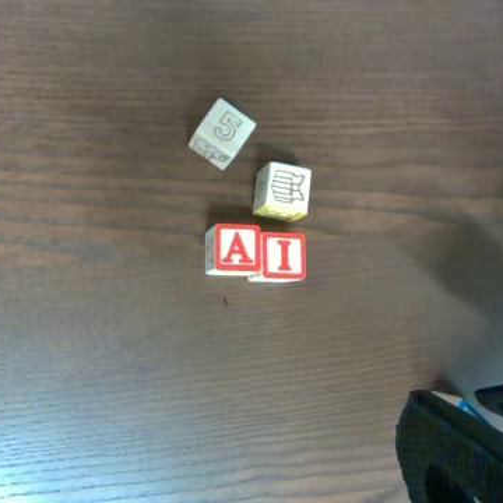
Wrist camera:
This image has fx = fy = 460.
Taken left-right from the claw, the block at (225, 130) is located 2.5 centimetres to the right.
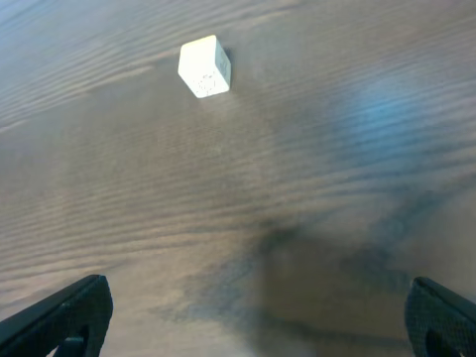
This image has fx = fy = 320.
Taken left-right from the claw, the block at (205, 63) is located 3.6 centimetres to the left.
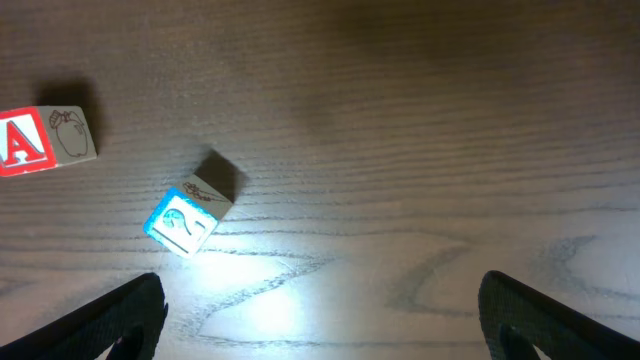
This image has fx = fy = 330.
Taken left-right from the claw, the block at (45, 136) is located 12.9 centimetres to the left.
